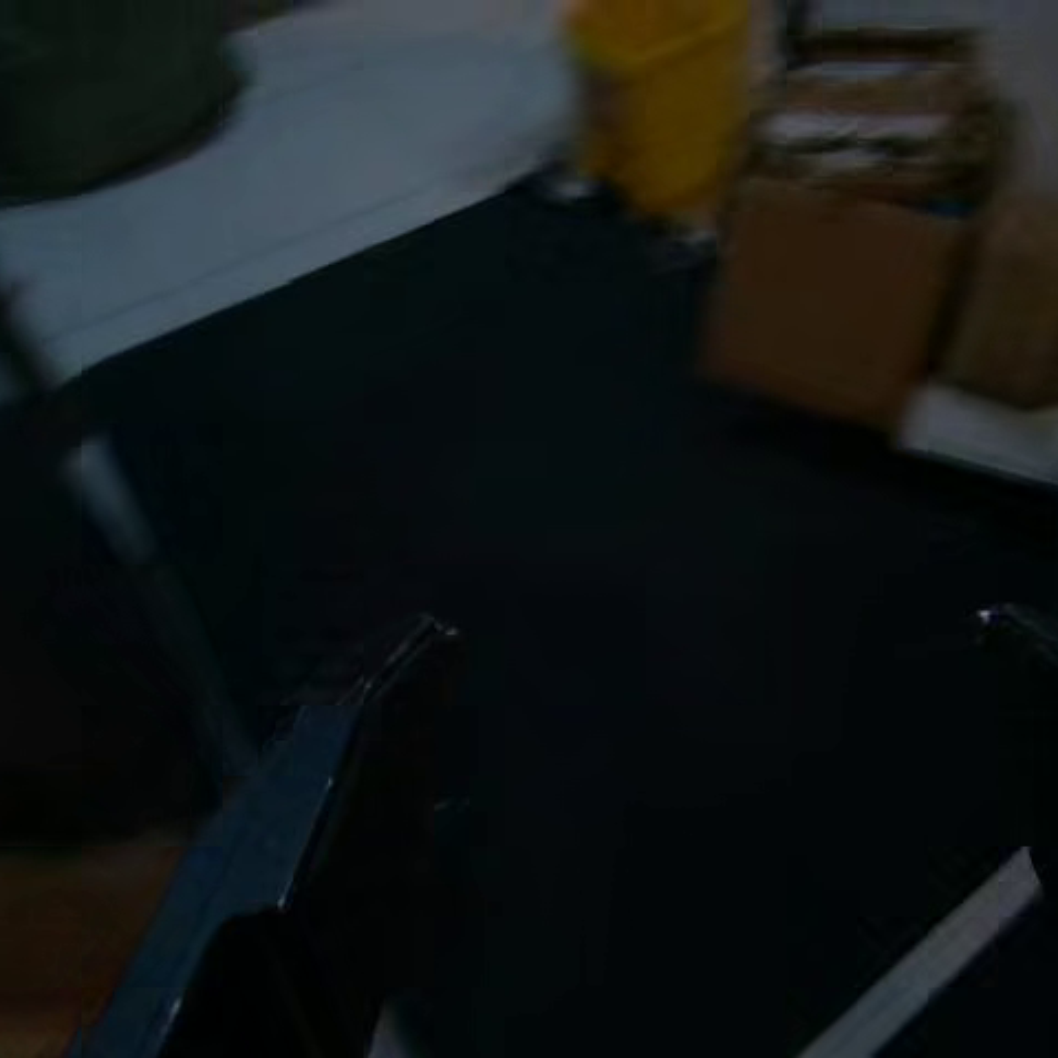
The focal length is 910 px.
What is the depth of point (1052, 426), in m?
0.952
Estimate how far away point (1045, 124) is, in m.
1.021
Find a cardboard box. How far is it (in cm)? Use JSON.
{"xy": [834, 281], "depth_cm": 98.5}
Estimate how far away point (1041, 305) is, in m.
0.907
